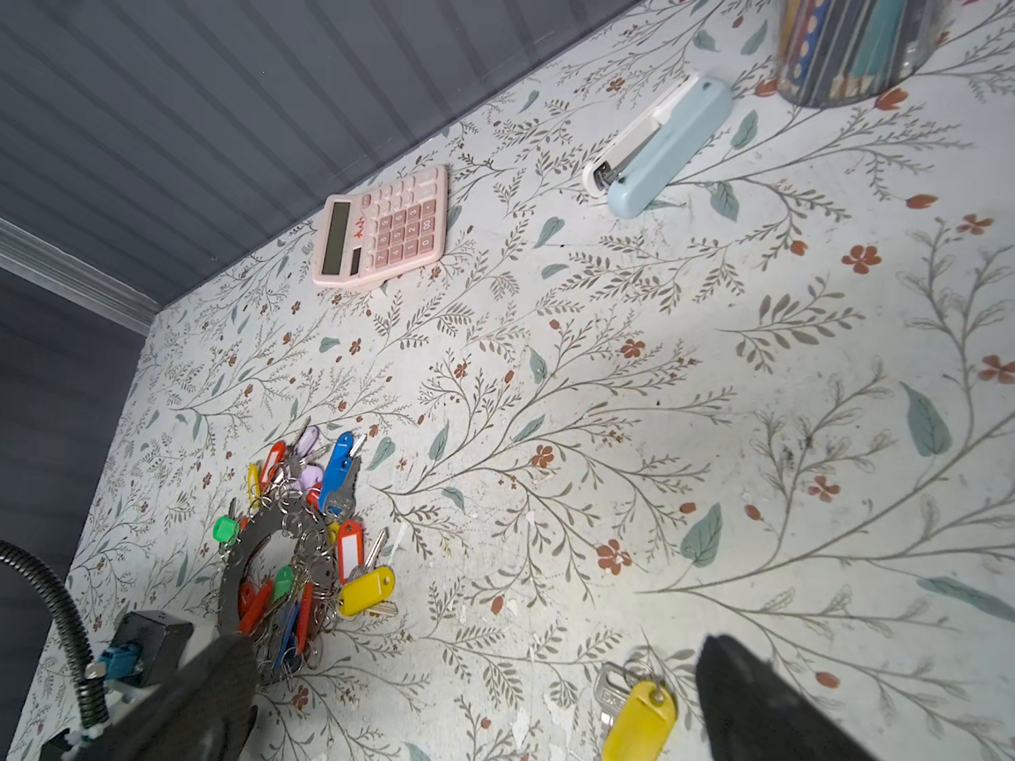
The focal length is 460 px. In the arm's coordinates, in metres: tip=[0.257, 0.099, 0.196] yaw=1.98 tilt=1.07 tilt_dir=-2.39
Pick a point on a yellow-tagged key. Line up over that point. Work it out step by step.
Yellow-tagged key: at (637, 732)
Where the gripper would land: (660, 661)
Gap right in the image ~ -0.015 m
Gap up in the image ~ -0.028 m
Image right, in the arm's axes = (cos(yaw), sin(yaw)) = (cos(1.98), sin(1.98)) = (-0.398, 0.917)
Image up, in the arm's axes = (-sin(yaw), cos(yaw)) = (-0.917, -0.398)
Move = gap right * image right + gap up * image up = -0.015 * (-0.398, 0.917) + (-0.028) * (-0.917, -0.398) = (0.032, -0.003) m
New position = tip + move = (0.257, 0.099) + (0.032, -0.003) = (0.289, 0.096) m
Distance to move = sqrt(0.032**2 + (-0.003)**2) = 0.032 m
Lined up before the move (within 0.02 m)? 0.032 >= 0.02, so no
